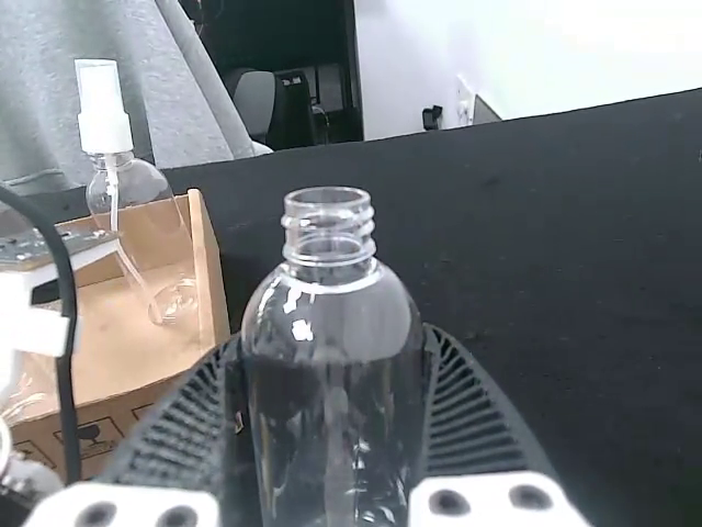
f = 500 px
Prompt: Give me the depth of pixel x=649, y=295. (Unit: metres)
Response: It's about 0.260 metres away.

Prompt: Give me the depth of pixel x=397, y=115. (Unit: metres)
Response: It's about 1.264 metres away.

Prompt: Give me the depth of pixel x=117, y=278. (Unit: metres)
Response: It's about 0.328 metres away.

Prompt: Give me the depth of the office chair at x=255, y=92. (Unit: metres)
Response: It's about 0.753 metres away.

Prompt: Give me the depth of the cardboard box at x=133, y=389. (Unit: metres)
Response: It's about 0.204 metres away.

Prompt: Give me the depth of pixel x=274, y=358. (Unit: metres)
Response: It's about 0.107 metres away.

